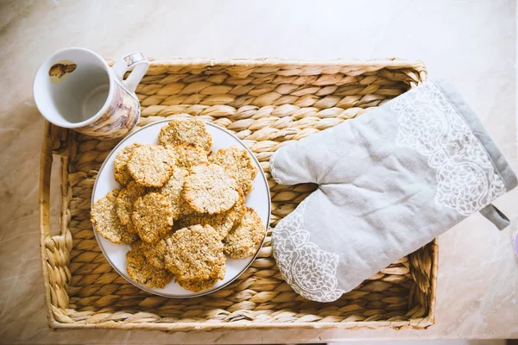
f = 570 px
Work out how far the wicker tray is from the camera's viewpoint. -> 26.1 inches.
Work out how far the white ceramic mug is from the camera's viewpoint. -> 24.6 inches.
Work out how far the white ceramic plate is from the camera's viewpoint. -> 24.5 inches.
